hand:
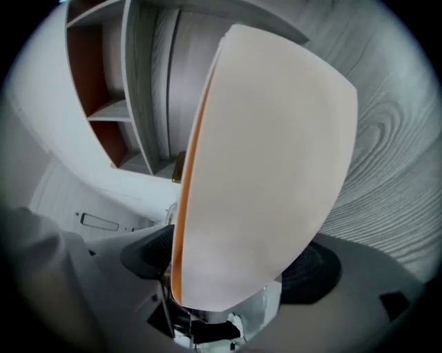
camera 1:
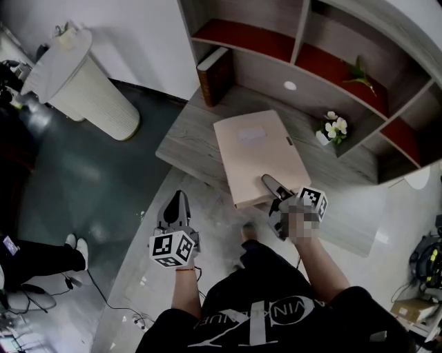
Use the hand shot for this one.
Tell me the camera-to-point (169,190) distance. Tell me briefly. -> Close to 3.2 feet.
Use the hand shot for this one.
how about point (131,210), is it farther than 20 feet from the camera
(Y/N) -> N
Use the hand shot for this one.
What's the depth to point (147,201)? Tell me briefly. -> Roughly 4.7 feet from the viewpoint.
